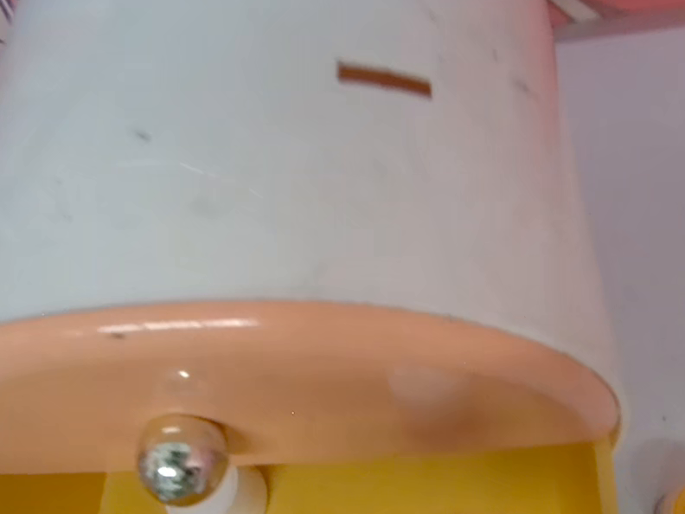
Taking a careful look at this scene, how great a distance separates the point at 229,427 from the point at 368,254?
6.8cm

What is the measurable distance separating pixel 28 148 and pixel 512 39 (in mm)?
133

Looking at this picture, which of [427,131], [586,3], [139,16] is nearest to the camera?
[427,131]

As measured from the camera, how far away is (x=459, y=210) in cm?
13.2

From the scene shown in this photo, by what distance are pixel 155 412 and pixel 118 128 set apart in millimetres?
65

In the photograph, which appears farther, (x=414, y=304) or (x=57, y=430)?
(x=57, y=430)

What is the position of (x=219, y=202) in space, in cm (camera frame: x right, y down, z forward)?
(-2.7, -1.0, 12.8)

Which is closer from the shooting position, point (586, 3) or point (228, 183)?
point (228, 183)

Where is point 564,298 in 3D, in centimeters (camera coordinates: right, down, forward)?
(5.2, 1.0, 13.5)

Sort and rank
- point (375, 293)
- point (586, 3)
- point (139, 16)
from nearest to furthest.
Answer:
point (375, 293) < point (139, 16) < point (586, 3)

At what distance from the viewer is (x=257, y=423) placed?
0.154 metres

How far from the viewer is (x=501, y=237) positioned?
134mm

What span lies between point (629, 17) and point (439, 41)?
0.381 m

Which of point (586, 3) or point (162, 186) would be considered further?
point (586, 3)

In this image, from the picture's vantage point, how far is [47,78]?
0.167 m

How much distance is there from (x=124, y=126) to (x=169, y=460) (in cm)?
7.7

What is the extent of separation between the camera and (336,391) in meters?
0.133

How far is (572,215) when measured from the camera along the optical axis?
15.8 centimetres

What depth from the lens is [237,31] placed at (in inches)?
6.12

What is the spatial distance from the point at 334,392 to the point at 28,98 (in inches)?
4.44

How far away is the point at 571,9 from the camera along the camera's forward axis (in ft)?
1.583

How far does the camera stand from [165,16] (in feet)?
0.535

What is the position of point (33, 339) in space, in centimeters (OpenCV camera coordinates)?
(-6.6, 1.7, 12.3)
